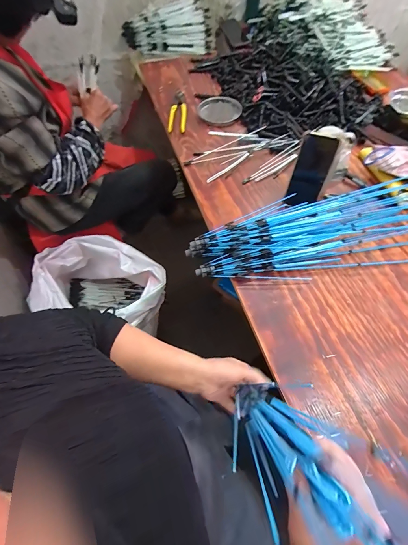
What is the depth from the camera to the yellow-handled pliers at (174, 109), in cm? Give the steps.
Opposite edges: (176, 92), (171, 133)
Real span across the view ≈ 12.8 cm
Apparent span = sqrt((176 - 171)^2 + (133 - 92)^2) = 41 px
Focal length ≈ 270 px
Depth = focal length * real span / apparent span = 270 * 12.8 / 41 = 84.3 cm
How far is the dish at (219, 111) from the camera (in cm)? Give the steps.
Opposite edges: (196, 110), (242, 110)
Real span across the view ≈ 14.3 cm
Apparent span = 242 - 196 = 46 px
Depth = focal length * real span / apparent span = 270 * 14.3 / 46 = 83.9 cm
